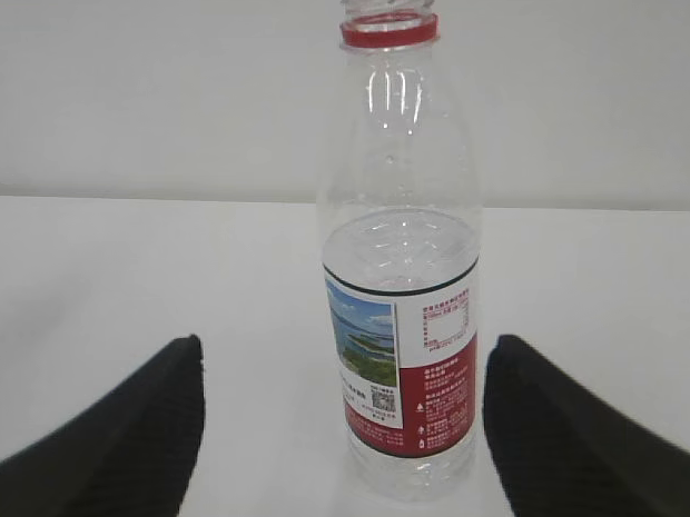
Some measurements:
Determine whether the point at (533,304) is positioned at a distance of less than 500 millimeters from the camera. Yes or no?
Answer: Yes.
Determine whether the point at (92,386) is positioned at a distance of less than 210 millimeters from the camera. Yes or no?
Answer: No.
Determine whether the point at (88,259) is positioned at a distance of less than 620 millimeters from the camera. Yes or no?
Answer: Yes.
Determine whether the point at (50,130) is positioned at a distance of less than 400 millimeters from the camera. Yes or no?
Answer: No.
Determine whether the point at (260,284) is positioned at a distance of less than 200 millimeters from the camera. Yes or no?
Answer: No.
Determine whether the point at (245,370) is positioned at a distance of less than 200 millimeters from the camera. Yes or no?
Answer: No.
